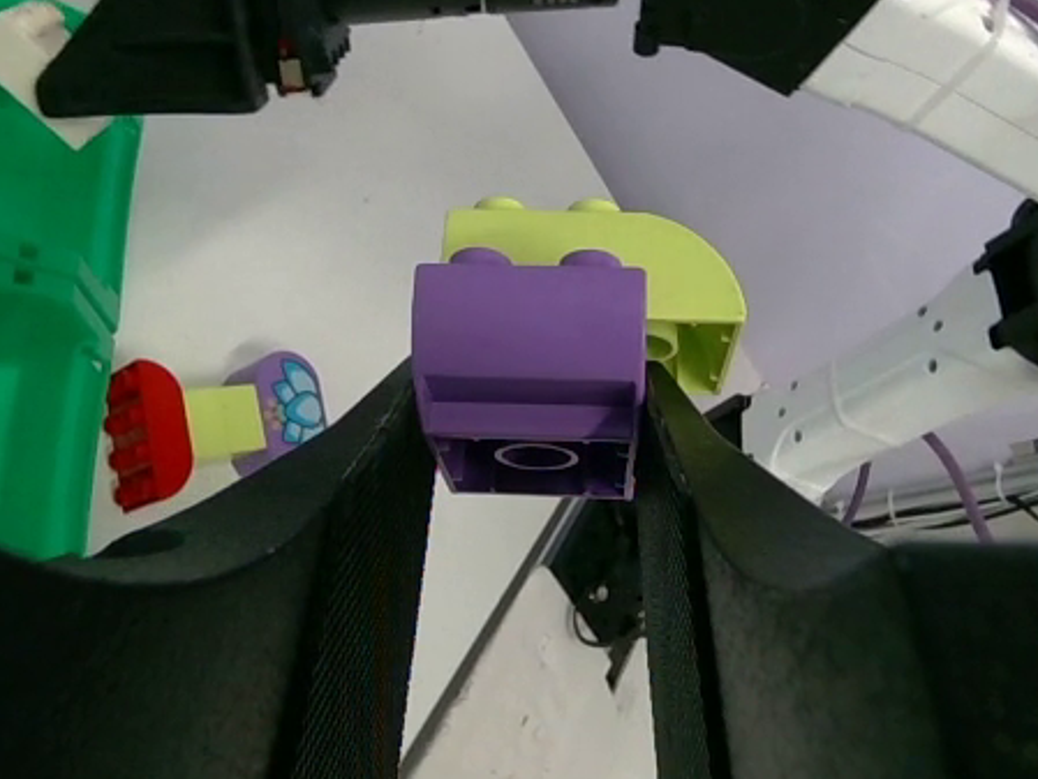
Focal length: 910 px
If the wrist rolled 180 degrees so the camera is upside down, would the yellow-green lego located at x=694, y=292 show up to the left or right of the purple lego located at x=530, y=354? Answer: left
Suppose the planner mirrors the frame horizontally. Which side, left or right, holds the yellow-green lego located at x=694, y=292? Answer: left
